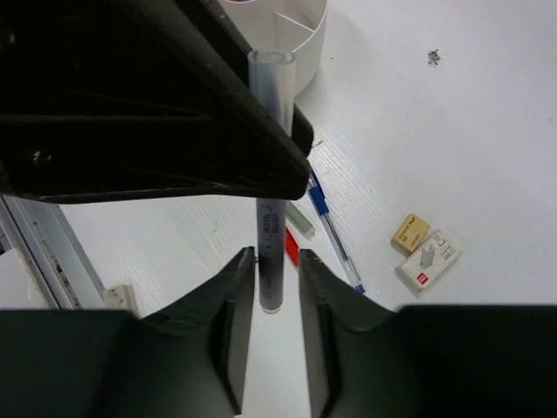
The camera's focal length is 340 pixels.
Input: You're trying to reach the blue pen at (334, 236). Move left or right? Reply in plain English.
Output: right
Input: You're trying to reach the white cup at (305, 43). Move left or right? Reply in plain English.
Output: right
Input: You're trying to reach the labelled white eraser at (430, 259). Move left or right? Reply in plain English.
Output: right
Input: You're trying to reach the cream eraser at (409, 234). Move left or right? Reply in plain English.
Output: right
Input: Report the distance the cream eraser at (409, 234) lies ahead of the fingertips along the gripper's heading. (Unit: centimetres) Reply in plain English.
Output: About 11.2 cm, forward only.
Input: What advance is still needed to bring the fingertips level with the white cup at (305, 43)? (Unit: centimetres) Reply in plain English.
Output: About 21.3 cm along the axis.
